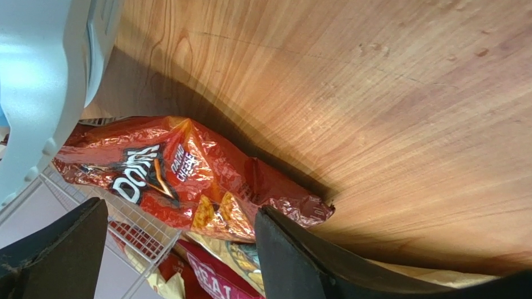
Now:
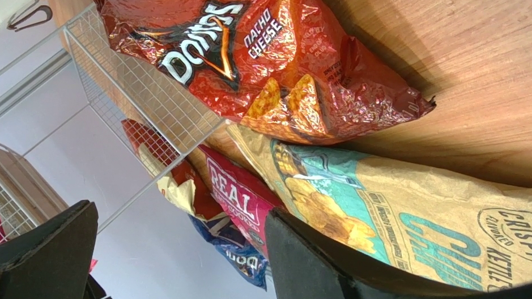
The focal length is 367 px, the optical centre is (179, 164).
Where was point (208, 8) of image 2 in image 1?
[130, 153]
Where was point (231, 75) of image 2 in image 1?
[171, 194]
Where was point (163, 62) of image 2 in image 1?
[114, 186]
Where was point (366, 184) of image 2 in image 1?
hidden
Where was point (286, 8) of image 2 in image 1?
[193, 143]
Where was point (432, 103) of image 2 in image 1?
[331, 207]
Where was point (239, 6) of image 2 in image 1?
[155, 146]
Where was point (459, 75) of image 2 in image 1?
[345, 181]
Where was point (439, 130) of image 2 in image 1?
[353, 223]
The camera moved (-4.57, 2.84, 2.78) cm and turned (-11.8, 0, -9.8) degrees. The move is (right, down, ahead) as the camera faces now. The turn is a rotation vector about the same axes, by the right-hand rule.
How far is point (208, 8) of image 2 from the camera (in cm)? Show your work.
Match in image 1: (130, 153)
Lens distortion: small
With the camera's turn undone = (130, 153) rotated by (11.8, 0, 9.8) degrees = (138, 68)
Disparity in x = 138 - 208 = -70 px
Pixels from centre = 138 - 179 = -41 px
Depth = (focal length * move right - pixels from centre * move ahead) / disparity = (367 * (-4.57) - (-41) * 2.78) / (-70) = (-1677.19 - (-113.98)) / (-70) = -1563.21 / (-70) = 22.3 cm
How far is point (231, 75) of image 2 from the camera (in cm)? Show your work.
Match in image 1: (171, 194)
Lens distortion: small
With the camera's turn undone = (171, 194) rotated by (11.8, 0, 9.8) degrees = (172, 117)
Disparity in x = 172 - 231 = -59 px
Pixels from centre = 172 - 179 = -7 px
Depth = (focal length * move right - pixels from centre * move ahead) / disparity = (367 * (-4.57) - (-7) * 2.78) / (-59) = (-1677.19 - (-19.46)) / (-59) = -1657.73 / (-59) = 28.1 cm
